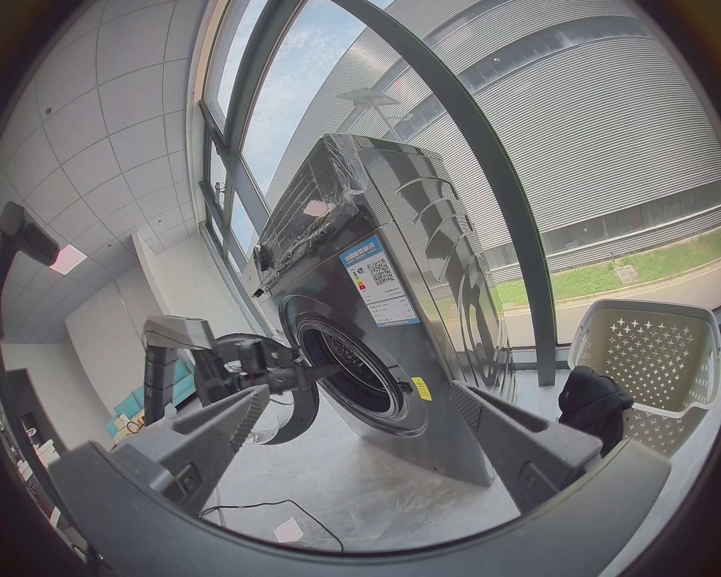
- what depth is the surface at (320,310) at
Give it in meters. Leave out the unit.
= 0.363
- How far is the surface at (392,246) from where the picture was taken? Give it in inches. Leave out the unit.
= 7.8
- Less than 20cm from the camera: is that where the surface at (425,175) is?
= no
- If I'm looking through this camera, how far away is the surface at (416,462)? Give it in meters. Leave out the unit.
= 0.487
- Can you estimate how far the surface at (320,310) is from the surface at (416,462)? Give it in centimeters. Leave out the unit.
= 59.0
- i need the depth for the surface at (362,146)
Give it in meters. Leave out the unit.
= 0.203
